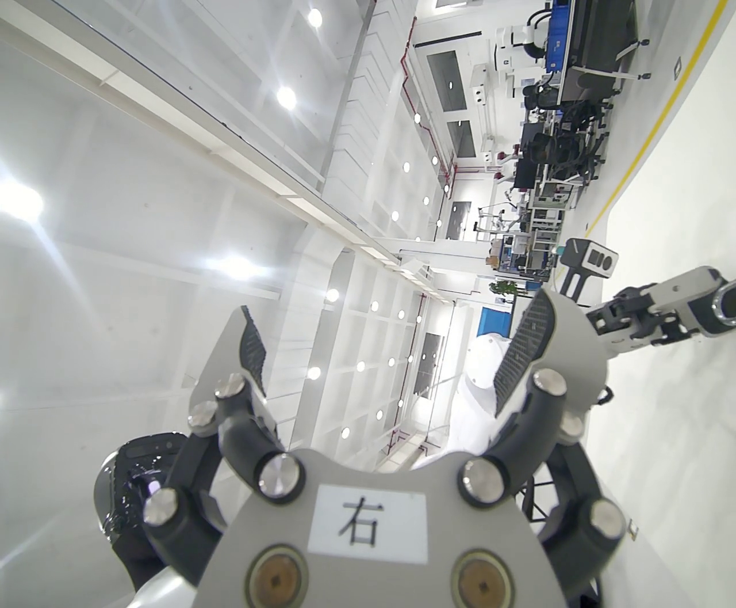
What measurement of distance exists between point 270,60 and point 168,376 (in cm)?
436.8

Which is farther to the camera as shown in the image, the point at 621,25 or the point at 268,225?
the point at 268,225

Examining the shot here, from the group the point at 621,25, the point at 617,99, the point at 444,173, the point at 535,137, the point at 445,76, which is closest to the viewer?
the point at 621,25

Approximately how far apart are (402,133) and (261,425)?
712.6 cm

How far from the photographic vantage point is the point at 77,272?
2.249 meters

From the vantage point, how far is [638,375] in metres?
0.407

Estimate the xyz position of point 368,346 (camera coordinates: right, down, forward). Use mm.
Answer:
(-18, 1343, 6357)

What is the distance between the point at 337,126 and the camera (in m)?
4.678

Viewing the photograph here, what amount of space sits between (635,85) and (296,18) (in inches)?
175.97

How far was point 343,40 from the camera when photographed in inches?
183.37

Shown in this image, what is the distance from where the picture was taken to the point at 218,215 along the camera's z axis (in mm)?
3405

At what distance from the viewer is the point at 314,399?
5.093m

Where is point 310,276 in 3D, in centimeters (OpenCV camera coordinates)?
(-96.9, -19.5, 454.3)

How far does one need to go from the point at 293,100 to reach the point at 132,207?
2.827m

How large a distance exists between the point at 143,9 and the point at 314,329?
4471mm

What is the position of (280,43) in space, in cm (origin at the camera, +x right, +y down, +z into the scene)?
(-127.2, -345.3, 371.9)

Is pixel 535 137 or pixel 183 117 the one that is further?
pixel 535 137

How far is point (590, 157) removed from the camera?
150.97 inches

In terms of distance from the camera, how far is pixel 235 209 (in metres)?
3.592

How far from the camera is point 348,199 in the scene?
15.720ft

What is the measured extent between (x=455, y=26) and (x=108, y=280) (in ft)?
23.659

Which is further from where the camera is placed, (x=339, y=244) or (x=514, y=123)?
(x=514, y=123)

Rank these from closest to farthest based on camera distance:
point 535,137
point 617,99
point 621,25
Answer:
point 621,25
point 617,99
point 535,137
